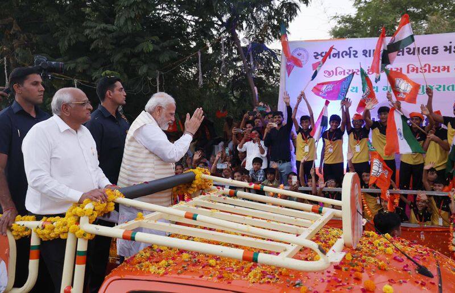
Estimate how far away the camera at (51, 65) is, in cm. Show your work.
Edges: (33, 60), (64, 71)
True size ≈ 30.9 cm
Size in the image = √((64 − 33)² + (71 − 60)²) = 33 px
Focal length ≈ 420 px
Depth = focal length × true size / size in the image = 420 × 30.9 / 33 = 393.3 cm
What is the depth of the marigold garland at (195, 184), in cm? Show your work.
Edges: (172, 190), (210, 173)
True size ≈ 33.0 cm
Size in the image = √((210 − 172)² + (190 − 173)²) = 42 px
Depth = focal length × true size / size in the image = 420 × 33.0 / 42 = 330.0 cm
